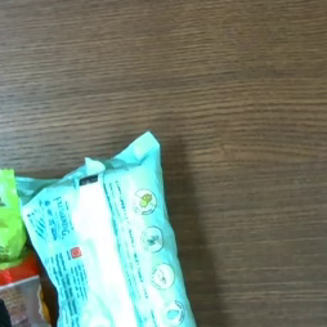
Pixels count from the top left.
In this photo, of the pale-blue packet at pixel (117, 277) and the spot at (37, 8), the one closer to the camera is the pale-blue packet at pixel (117, 277).
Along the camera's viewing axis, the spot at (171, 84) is 23.7 cm out.
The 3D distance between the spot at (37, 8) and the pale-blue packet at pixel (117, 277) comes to 15.9 cm.
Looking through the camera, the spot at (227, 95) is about 23.2 cm away.
